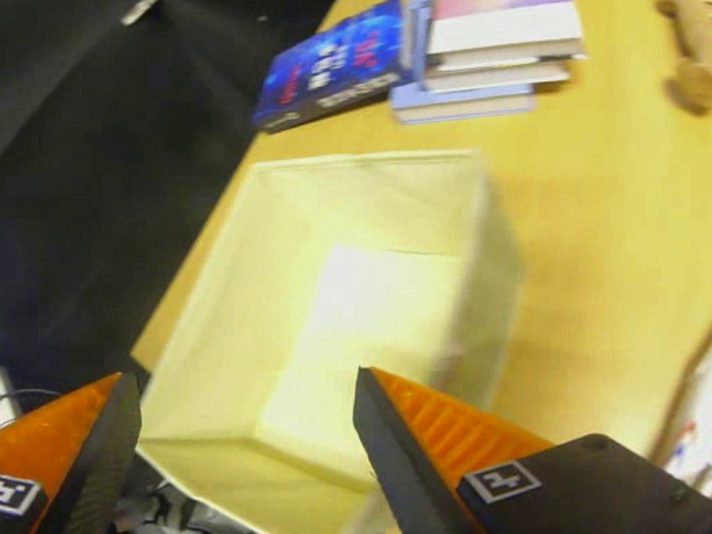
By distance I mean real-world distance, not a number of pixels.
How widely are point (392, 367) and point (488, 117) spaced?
327 mm

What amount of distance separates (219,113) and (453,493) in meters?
1.177

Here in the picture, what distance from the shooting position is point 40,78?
0.689 metres

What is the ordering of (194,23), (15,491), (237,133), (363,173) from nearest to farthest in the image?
(15,491) → (363,173) → (194,23) → (237,133)

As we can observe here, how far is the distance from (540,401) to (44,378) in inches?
39.66

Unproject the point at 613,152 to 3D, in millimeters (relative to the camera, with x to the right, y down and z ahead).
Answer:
(268, -114, 384)

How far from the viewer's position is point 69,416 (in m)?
0.098

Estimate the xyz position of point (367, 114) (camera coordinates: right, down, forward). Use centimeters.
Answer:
(2.2, -23.1, 56.8)

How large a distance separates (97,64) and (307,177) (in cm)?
82.4

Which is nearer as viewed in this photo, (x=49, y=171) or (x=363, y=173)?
(x=363, y=173)

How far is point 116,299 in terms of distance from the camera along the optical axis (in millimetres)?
952

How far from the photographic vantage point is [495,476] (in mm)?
83

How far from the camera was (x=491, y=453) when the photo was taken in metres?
0.099

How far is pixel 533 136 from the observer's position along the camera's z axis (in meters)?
0.438

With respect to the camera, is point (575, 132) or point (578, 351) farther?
point (575, 132)

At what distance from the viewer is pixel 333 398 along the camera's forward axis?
410 millimetres

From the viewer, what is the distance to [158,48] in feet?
2.918

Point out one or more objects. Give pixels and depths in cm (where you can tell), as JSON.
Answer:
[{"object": "pale wooden worktop", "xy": [656, 214]}, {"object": "small square black-and-white marker", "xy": [3, 493], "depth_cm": 5.5}]
